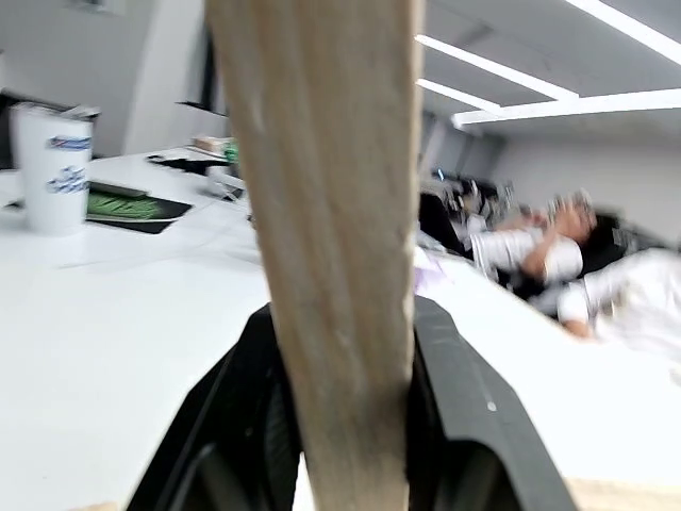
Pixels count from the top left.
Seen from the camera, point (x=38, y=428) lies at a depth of 21cm.
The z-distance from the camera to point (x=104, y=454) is 20cm.
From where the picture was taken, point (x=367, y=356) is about 6cm away.
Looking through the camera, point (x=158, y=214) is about 64cm away.
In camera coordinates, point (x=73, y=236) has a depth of 46cm.
